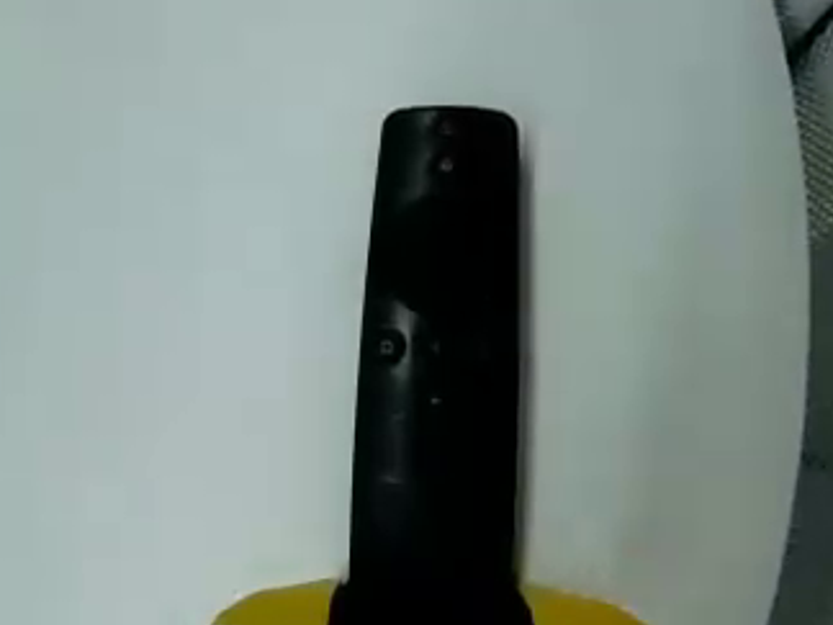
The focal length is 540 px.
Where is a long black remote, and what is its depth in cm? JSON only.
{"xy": [425, 605], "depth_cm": 10.2}
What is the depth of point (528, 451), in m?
0.130
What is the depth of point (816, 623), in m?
0.113
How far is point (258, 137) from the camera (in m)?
0.155
